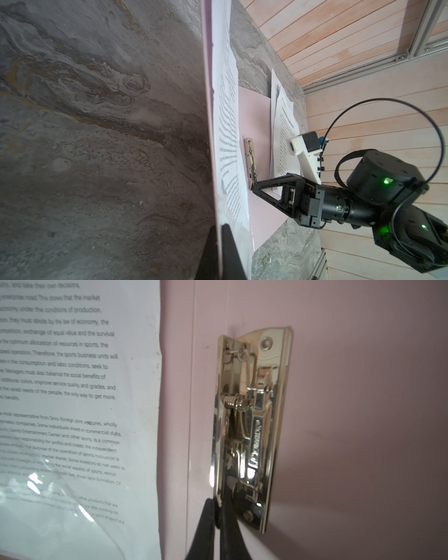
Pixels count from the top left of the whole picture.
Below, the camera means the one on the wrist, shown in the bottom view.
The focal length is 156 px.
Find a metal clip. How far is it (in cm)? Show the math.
Pixel: (252, 425)
Edge pixels: (213, 423), (278, 430)
Apparent size = sqrt((278 - 213)**2 + (430 - 423)**2) = 65 px
Physical size ~ 3.3 cm
Distance = focal length * physical size / apparent size = 156 * 3.3 / 65 = 7.9 cm
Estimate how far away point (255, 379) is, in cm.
7.6
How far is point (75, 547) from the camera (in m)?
0.144
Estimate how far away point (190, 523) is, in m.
0.121
